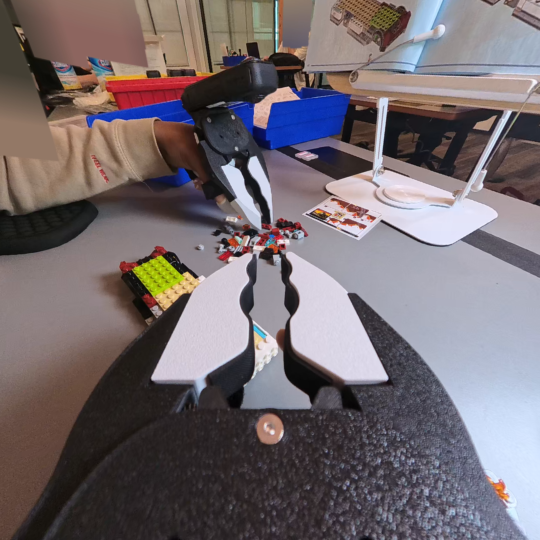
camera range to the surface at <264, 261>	27.4 centimetres
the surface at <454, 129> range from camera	143.9 centimetres
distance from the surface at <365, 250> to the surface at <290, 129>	46.0 centimetres
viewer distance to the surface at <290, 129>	58.9 centimetres
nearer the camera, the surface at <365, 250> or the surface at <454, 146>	The surface at <365, 250>
